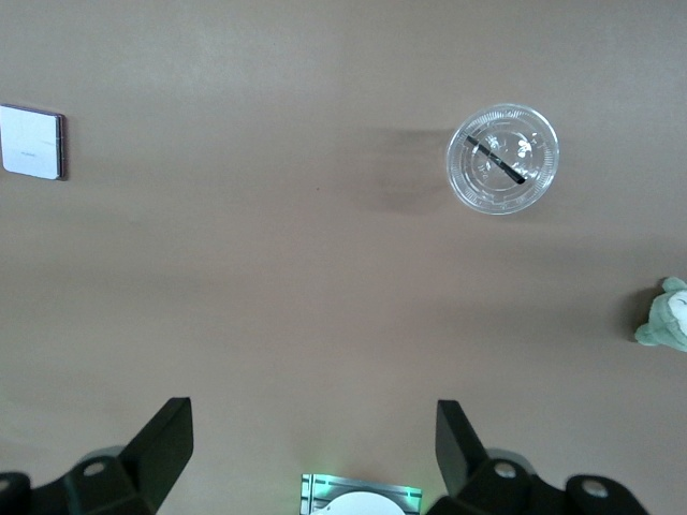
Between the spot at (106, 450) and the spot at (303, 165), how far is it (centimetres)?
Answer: Roughly 59.7 centimetres.
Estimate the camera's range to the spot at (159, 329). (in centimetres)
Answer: Roughly 62.5 centimetres.
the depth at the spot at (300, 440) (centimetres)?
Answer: Roughly 66.0 centimetres.
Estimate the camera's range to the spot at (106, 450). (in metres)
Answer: Roughly 0.705 metres.
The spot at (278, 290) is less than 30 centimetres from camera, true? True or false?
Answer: False.
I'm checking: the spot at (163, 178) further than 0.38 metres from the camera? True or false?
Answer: True.
